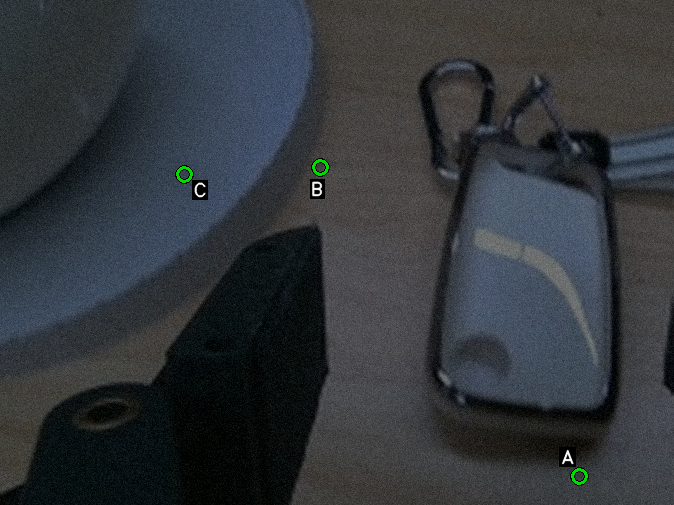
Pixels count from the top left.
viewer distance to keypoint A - 5.7 in.
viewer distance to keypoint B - 7.9 in.
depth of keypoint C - 7.5 in.
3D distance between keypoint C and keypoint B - 1.4 in.
